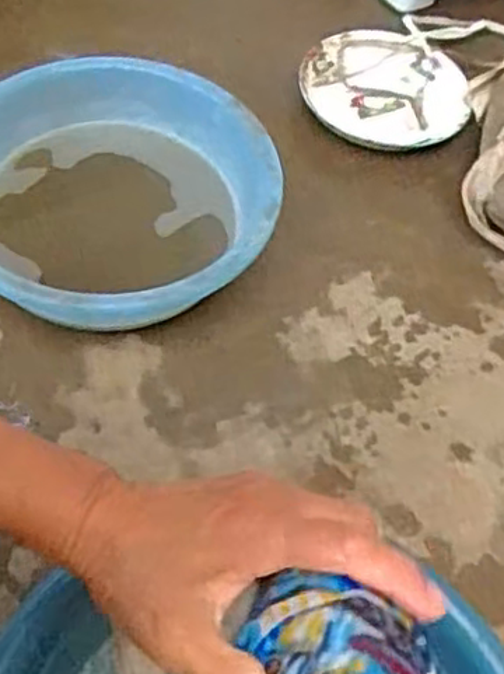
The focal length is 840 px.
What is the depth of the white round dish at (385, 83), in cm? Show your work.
Endpoints: (299, 90), (469, 90)
Actual size: about 19.5 cm
Size in pixels = 469 - 299 = 170 px
Distance = focal length * actual size / size in pixels = 840 * 19.5 / 170 = 96.4 cm
